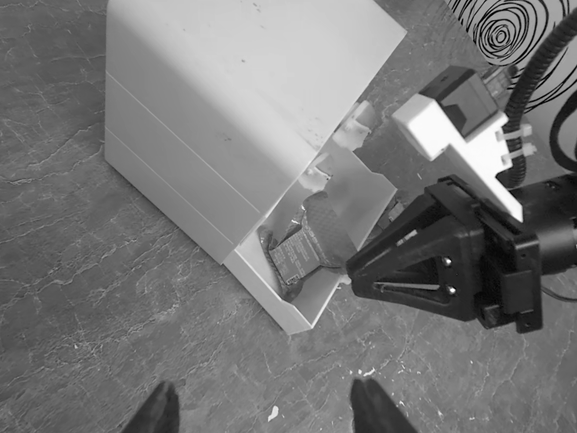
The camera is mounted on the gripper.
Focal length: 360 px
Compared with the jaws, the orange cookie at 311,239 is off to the right.
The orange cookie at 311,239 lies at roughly 299 mm from the camera.
